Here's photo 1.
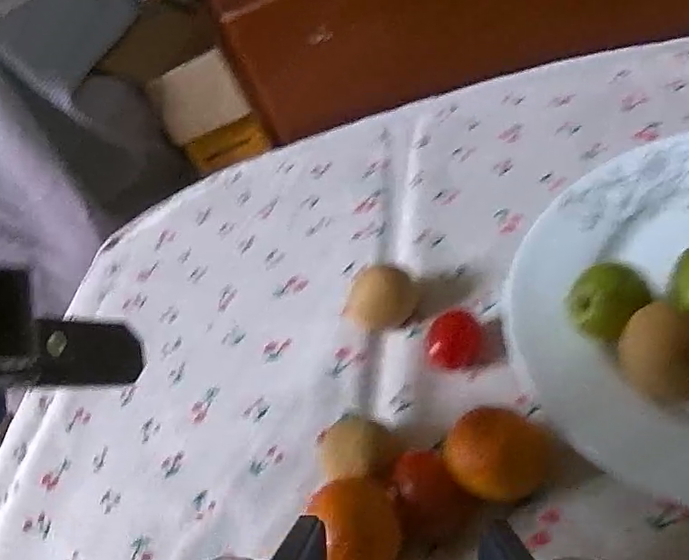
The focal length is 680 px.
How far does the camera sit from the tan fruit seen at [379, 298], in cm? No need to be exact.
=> 27
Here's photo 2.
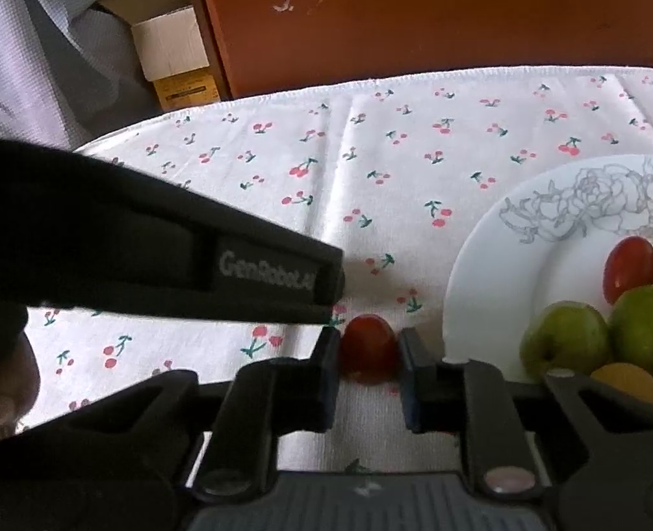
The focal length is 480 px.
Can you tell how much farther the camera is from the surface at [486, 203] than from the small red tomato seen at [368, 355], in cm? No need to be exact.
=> 8
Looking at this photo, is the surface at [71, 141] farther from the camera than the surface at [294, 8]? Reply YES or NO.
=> YES.
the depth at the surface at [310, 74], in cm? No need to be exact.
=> 34
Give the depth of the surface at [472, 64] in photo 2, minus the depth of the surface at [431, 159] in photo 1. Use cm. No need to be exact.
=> -6
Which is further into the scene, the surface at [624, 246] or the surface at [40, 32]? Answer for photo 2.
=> surface at [40, 32]
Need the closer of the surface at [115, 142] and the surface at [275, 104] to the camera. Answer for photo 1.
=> surface at [275, 104]
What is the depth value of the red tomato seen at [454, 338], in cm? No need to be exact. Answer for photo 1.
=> 24
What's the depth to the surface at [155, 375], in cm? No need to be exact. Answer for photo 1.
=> 33
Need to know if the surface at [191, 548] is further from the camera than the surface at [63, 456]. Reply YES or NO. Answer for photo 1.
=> NO.
